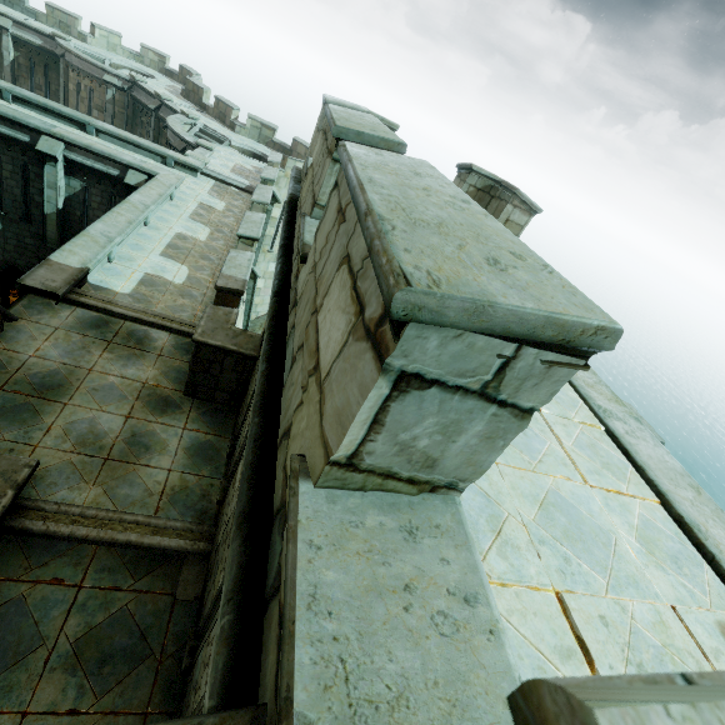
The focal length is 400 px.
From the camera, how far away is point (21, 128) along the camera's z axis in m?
15.3

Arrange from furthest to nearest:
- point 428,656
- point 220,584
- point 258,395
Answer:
1. point 220,584
2. point 258,395
3. point 428,656

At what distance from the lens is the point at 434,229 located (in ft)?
4.68

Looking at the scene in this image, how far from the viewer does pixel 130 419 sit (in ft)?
23.8

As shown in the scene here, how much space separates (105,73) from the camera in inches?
1130

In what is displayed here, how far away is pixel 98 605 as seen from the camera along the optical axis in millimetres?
4985

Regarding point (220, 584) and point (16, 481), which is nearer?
point (220, 584)

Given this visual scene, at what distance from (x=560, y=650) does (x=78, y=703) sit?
531cm

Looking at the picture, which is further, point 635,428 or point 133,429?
point 133,429

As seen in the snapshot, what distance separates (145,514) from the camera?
6.05 m

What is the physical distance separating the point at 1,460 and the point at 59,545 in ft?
4.53

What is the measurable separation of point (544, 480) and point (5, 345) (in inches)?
365

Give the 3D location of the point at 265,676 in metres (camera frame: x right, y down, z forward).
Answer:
(-0.30, 0.98, 1.20)

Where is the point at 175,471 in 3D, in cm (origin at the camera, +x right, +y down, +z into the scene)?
(-325, 190, 682)

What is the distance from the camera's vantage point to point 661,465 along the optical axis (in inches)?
152

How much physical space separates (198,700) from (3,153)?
2114cm

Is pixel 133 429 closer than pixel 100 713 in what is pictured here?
No

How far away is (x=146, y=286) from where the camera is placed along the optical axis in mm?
11126

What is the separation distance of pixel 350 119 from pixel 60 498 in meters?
6.40

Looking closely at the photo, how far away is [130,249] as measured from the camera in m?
12.3

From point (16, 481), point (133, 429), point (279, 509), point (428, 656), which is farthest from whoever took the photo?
point (133, 429)

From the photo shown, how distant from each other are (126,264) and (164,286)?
129cm

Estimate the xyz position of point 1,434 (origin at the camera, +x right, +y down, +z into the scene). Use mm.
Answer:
(-5631, 1122, 6081)
